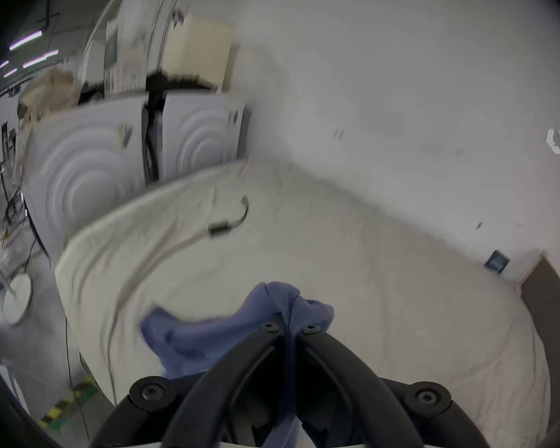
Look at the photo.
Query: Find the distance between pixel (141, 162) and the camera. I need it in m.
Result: 0.696
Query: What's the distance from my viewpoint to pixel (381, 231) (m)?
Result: 0.782
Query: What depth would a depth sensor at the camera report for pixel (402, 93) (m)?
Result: 0.708
